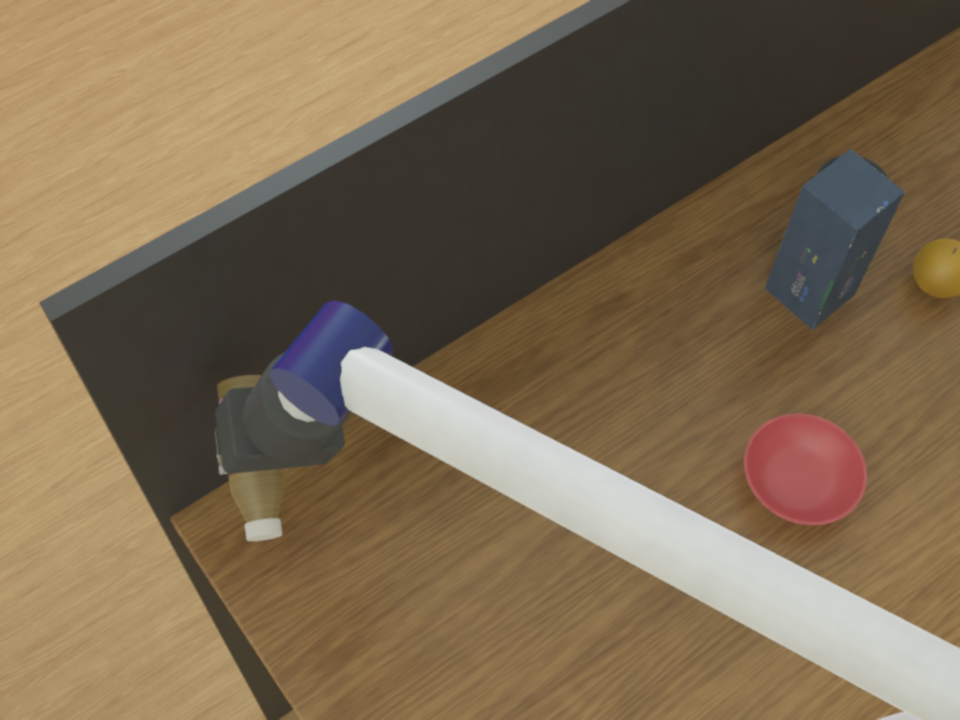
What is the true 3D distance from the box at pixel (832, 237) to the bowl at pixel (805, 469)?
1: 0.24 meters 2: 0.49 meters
1
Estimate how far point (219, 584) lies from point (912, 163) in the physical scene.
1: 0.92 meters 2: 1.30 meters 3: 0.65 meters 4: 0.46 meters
1
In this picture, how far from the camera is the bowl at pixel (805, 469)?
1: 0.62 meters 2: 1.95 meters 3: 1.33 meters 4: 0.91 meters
3
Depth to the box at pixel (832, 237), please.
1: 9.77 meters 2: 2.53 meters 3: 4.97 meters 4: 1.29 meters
4
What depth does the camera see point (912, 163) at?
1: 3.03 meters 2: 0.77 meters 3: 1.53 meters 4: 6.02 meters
3
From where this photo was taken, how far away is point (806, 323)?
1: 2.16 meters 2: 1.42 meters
2
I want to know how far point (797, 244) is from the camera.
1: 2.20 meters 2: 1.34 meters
2
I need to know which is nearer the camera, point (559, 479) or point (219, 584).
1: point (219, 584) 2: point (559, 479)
2
